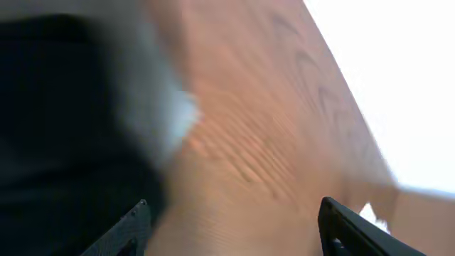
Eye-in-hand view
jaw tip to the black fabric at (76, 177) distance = 0.173 m
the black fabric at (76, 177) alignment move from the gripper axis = 0.135 m to the left, 0.056 m down
